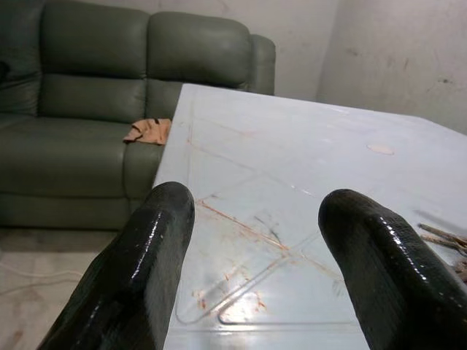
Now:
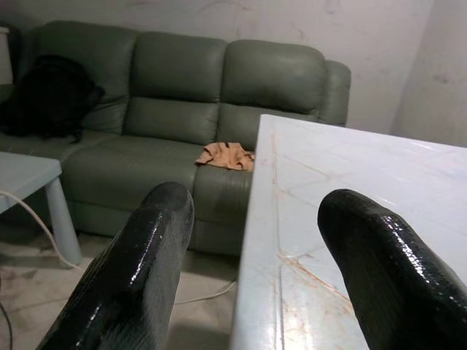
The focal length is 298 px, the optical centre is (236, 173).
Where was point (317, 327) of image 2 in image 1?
[213, 249]
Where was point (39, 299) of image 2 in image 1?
out of view
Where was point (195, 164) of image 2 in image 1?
[124, 142]
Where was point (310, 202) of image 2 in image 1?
[222, 155]
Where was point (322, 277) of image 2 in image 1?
[224, 211]
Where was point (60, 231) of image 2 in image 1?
out of view
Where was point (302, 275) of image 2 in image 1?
[205, 211]
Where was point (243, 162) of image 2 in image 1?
hidden
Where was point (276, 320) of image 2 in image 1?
hidden
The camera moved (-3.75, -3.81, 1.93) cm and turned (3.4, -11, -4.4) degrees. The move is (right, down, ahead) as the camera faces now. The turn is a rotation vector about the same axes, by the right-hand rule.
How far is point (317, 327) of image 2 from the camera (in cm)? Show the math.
Same point in image 1: (213, 249)
Lens distortion: small
Corrected for the turn = (213, 249) rotated by (-3.4, 11, 4.4) degrees = (264, 269)
Parallax in y = 269 - 327 = -58 px
Pixels from centre = 269 - 173 = 96 px
Depth = (focal length * move down - pixels from centre * move ahead) / parallax = (298 * (-3.81) - 96 * 1.93) / (-58) = (-1135.38 - 185.28) / (-58) = -1320.66 / (-58) = 22.8 cm
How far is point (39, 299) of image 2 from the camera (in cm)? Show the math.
Same point in image 1: out of view, so can't triangulate
Depth ~ 97.6 cm
